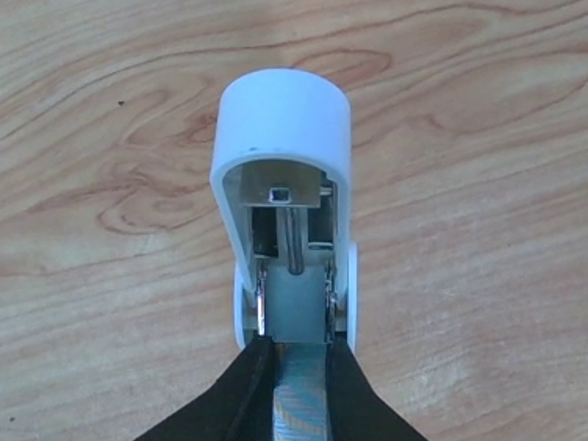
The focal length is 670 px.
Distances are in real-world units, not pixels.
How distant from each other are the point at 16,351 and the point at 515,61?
0.147 metres

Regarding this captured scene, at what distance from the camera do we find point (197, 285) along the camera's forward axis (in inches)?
6.82

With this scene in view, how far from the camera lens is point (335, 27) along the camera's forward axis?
167 mm

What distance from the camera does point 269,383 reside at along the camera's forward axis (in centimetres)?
12.6

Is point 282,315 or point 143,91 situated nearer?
point 282,315

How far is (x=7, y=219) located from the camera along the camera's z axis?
0.174 metres

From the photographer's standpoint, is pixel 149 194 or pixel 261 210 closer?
pixel 261 210

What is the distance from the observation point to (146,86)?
170 millimetres

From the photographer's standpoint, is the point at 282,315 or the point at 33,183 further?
the point at 33,183

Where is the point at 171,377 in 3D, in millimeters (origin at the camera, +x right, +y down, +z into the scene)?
(-32, 41, 175)

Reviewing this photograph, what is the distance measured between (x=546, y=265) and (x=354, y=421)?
96 millimetres

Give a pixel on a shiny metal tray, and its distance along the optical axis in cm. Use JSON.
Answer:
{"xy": [299, 307], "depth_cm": 14.6}

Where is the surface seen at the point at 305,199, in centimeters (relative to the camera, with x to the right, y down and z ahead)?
(0.2, -0.4, 12.3)

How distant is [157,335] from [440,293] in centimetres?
7.4

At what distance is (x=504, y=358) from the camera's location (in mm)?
172

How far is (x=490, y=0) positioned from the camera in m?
0.165

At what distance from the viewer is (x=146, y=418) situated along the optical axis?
6.95 inches

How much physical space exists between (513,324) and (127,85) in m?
0.115
